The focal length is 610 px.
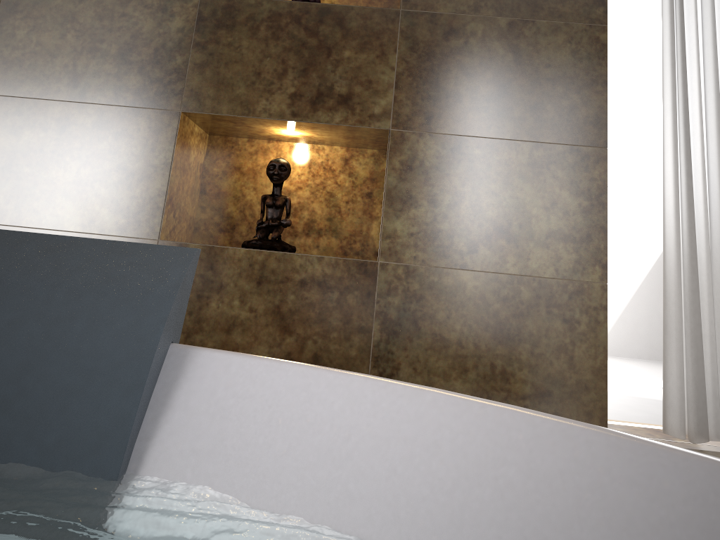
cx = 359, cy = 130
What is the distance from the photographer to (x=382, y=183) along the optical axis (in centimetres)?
192

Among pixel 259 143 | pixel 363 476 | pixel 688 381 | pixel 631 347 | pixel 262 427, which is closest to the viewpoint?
pixel 363 476

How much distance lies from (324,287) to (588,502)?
1.14 m

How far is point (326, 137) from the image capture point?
6.04ft

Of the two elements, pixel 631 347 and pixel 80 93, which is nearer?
pixel 80 93

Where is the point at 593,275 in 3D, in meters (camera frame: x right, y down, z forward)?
(0.60, 0.38, 1.56)

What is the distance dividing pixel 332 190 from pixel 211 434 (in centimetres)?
127

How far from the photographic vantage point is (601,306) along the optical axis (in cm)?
155

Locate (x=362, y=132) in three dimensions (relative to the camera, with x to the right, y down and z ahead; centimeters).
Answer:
(1, 1, 173)

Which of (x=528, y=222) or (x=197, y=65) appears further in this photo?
(x=197, y=65)

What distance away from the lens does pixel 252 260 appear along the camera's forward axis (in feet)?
5.23

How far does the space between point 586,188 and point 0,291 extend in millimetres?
1356

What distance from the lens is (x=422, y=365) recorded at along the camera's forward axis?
60.0 inches

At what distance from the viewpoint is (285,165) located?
172 centimetres

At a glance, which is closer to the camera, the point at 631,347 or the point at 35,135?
the point at 35,135

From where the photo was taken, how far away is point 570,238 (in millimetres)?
1588

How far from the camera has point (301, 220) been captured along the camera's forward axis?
1.90 meters

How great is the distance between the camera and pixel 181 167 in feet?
5.71

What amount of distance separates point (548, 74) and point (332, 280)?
816 mm

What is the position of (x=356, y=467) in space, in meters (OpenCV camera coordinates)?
(0.00, 0.33, 0.59)

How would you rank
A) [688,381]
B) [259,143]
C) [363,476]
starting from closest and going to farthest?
[363,476] < [688,381] < [259,143]

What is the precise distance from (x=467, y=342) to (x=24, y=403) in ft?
3.58

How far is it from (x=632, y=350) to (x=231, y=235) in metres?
3.06
